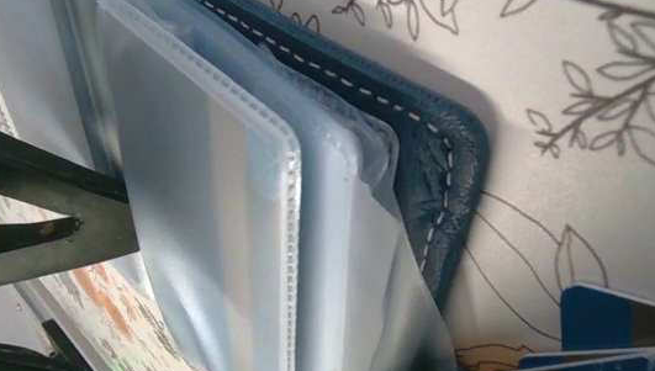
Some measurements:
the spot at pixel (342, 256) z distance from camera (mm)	76
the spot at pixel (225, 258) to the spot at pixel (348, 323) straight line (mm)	27
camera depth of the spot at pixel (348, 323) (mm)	83
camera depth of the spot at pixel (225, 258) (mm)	98
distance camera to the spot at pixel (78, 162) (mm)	143
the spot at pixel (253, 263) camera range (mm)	90
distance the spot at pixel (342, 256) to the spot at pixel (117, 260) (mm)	151
